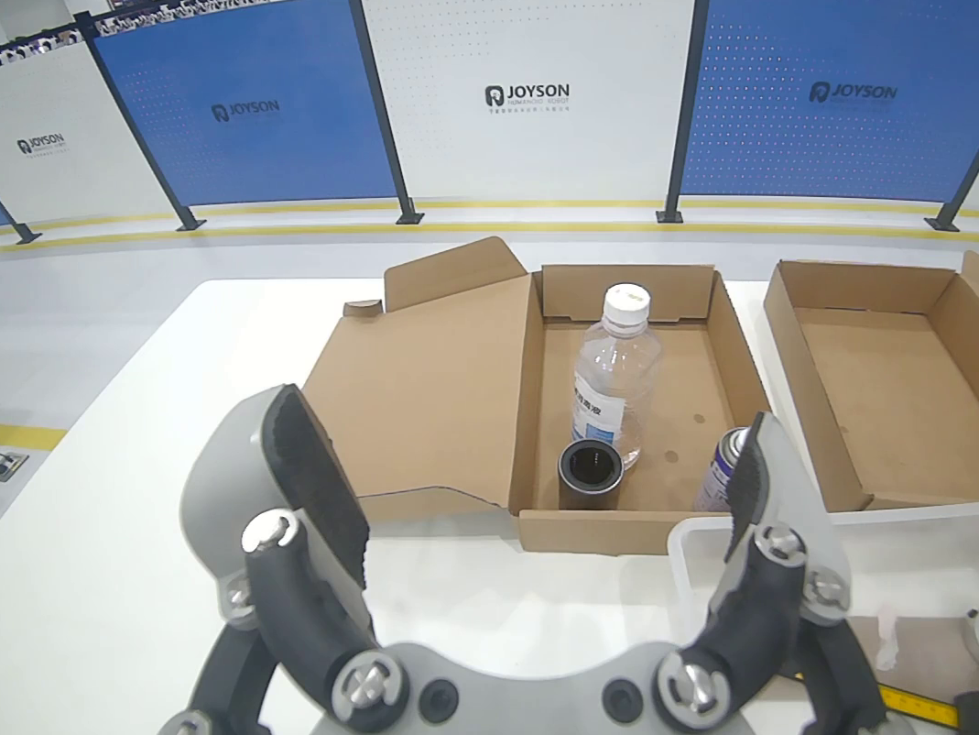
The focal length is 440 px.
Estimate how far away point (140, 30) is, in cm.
191.7
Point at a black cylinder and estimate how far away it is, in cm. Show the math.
Position in the image: (588, 475)
Endpoints: (591, 439), (591, 510)
Span in pixels = 510 - 439 = 71 px
True span ~ 5.5 cm
Depth = focal length * true span / span in pixels = 440 * 5.5 / 71 = 34.1 cm
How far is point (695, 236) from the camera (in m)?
2.19
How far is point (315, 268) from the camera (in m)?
2.23
